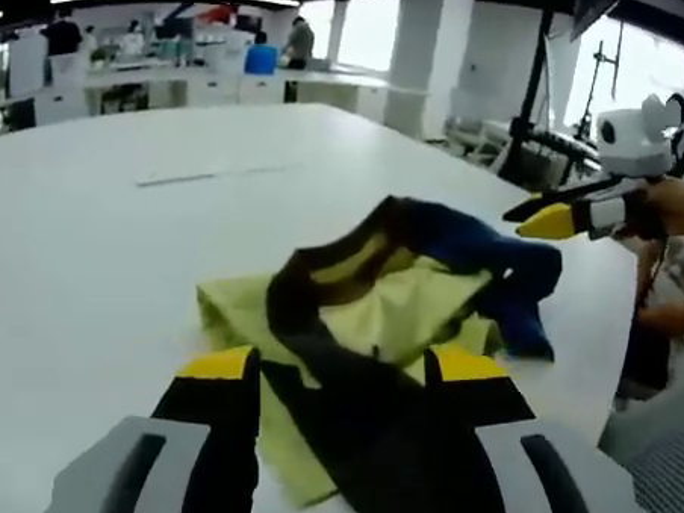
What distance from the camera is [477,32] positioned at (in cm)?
365.9

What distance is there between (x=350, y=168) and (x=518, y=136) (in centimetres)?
56.3

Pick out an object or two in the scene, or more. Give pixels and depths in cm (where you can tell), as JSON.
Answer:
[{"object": "white worktop", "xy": [40, 270]}, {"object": "crumpled garment", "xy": [373, 314], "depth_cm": 22.5}]

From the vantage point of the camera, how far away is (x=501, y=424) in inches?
2.65

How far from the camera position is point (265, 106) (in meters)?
0.992

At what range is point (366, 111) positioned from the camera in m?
2.909

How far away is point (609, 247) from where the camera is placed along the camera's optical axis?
1.550 feet

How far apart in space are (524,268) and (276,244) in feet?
0.819

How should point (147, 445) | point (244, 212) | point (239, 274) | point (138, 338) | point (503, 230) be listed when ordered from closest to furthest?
point (147, 445) < point (138, 338) < point (239, 274) < point (244, 212) < point (503, 230)

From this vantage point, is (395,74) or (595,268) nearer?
(595,268)

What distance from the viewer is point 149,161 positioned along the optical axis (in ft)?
1.543

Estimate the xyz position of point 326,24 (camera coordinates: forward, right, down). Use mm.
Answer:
(4820, -295, -4252)

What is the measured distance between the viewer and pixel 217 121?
29.19 inches

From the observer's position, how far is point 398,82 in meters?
3.854

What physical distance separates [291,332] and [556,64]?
15.857ft

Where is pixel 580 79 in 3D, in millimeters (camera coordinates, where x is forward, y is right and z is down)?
(2875, 3193, -2207)

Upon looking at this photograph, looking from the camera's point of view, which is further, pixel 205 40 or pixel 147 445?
pixel 205 40

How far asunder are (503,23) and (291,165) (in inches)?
192.51
